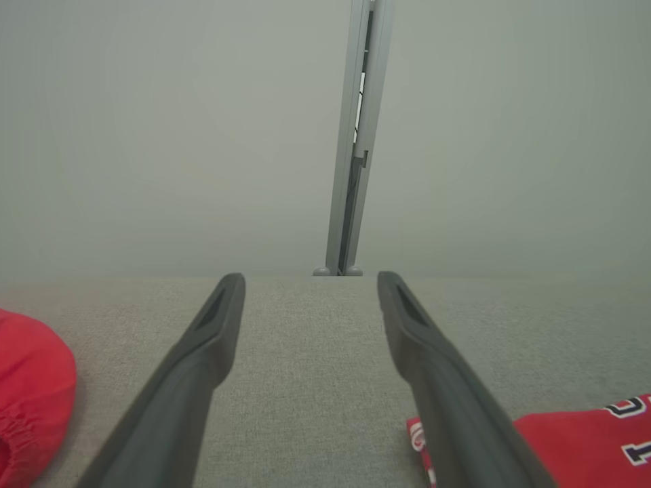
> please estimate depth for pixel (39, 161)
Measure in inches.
Approximately 23 in.
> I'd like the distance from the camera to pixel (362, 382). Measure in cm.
Estimated at 27 cm.
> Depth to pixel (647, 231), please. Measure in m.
0.82 m or so.
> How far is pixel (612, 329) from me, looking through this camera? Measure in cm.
38 cm or so.
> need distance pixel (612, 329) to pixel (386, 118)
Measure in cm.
49 cm
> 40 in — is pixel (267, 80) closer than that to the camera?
Yes.
